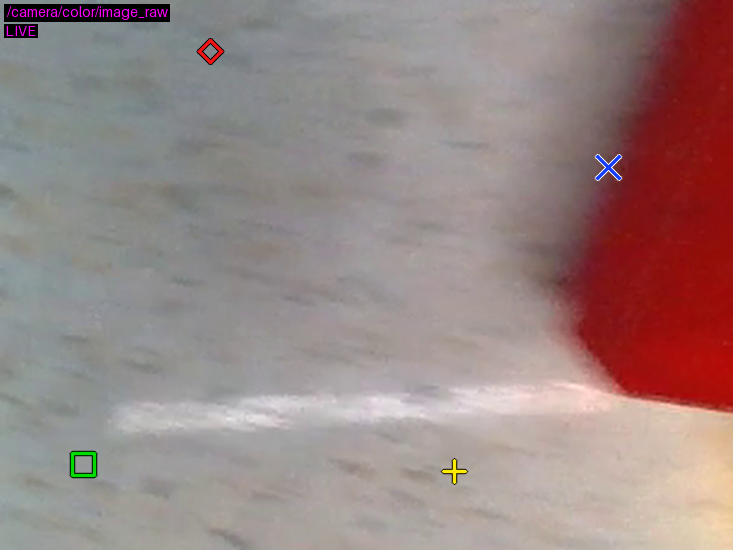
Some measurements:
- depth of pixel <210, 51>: 12 cm
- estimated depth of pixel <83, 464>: 14 cm
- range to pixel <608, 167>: 14 cm
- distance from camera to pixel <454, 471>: 16 cm
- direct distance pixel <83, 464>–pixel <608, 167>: 9 cm
